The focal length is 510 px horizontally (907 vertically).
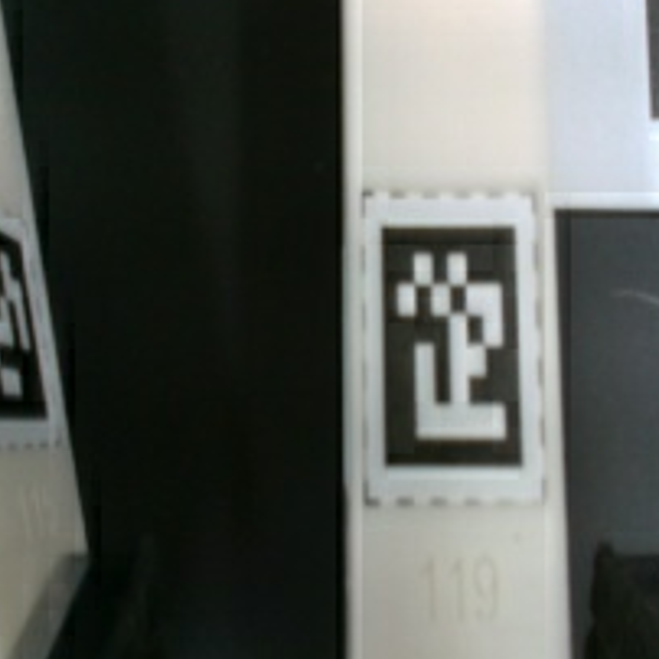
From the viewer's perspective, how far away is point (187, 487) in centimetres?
10.2

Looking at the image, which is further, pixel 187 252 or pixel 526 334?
pixel 187 252

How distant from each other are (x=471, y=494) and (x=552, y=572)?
0.013 metres

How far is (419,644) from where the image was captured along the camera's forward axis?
0.072 metres

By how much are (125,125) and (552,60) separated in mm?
89

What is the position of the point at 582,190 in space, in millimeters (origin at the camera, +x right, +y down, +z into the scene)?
(52, -16, 105)

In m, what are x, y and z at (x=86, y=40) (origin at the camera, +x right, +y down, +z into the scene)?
(-0.050, -0.033, 0.107)

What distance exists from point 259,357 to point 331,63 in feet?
0.123

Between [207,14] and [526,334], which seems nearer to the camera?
[526,334]

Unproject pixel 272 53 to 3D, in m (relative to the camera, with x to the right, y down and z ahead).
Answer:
(-0.012, -0.032, 0.107)

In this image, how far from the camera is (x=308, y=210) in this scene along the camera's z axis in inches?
4.15

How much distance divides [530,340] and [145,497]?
73 millimetres

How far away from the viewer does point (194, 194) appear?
105 millimetres

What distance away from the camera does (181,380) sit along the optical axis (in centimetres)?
10.3

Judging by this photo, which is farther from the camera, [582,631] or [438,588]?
[582,631]

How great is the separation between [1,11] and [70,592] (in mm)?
74

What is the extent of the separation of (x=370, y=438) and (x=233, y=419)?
0.039 metres

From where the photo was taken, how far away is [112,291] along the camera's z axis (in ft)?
0.342

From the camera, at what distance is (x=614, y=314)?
0.341 feet

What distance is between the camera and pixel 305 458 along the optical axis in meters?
0.102

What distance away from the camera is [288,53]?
107mm
